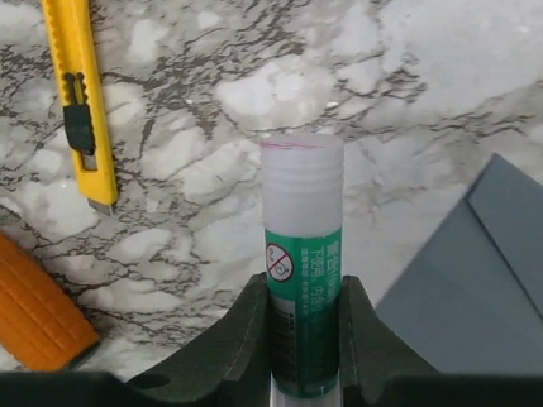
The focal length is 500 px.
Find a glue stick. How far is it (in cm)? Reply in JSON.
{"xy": [300, 164], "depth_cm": 11.2}
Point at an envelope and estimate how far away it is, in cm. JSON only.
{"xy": [520, 287], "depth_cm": 17.3}
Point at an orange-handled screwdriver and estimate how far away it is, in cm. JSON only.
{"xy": [3, 287], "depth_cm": 17.2}
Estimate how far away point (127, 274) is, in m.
0.190
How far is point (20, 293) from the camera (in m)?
0.174
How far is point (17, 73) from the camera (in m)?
0.176
